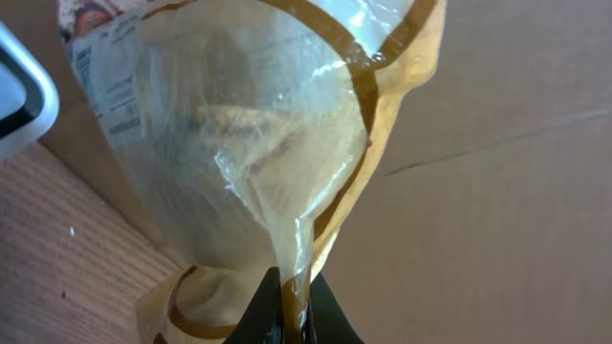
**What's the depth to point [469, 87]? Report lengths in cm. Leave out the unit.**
20.0

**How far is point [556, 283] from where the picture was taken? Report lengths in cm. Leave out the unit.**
32.6

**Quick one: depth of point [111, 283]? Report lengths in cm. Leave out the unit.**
23.7

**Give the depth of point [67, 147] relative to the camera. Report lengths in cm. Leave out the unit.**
23.6

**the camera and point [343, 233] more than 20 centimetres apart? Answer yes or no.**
Yes

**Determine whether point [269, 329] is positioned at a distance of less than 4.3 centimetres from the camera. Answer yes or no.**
No

